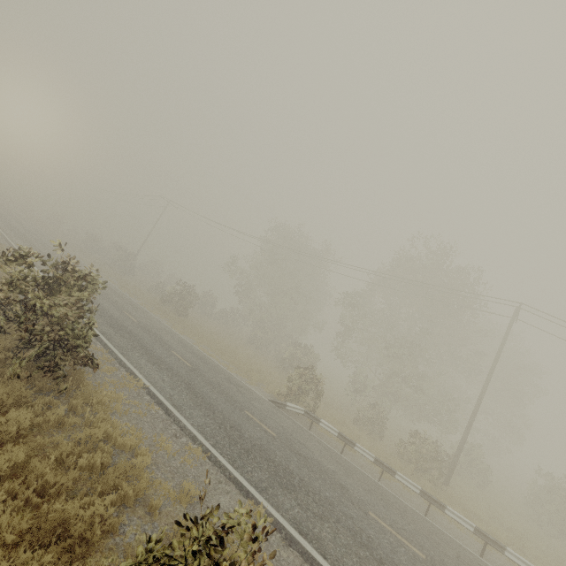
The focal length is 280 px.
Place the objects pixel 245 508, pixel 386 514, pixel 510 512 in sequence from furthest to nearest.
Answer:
pixel 510 512 → pixel 386 514 → pixel 245 508

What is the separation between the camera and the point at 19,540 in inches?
164

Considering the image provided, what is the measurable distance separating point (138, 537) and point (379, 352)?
22.5m

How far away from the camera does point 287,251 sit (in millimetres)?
33188

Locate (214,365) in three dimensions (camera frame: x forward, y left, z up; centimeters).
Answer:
(1733, 420, -506)

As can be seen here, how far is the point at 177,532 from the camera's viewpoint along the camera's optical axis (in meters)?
5.60

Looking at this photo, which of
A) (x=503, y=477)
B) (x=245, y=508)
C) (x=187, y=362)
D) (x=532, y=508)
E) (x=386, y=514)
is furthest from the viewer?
(x=503, y=477)

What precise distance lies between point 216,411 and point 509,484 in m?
32.7

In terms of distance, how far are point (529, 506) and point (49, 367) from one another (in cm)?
3171

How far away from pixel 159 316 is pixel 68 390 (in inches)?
680

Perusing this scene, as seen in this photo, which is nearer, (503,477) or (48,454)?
(48,454)

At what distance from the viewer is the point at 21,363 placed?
6.77 m

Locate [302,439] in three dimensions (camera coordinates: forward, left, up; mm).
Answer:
(12719, -855, -7015)

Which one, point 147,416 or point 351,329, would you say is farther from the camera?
point 351,329

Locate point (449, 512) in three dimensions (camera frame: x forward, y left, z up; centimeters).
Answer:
(1141, -672, -926)

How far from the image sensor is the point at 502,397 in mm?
32875

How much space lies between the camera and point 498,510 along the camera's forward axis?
52.3ft

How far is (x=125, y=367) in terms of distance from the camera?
1138 centimetres

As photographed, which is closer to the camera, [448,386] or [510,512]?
[510,512]
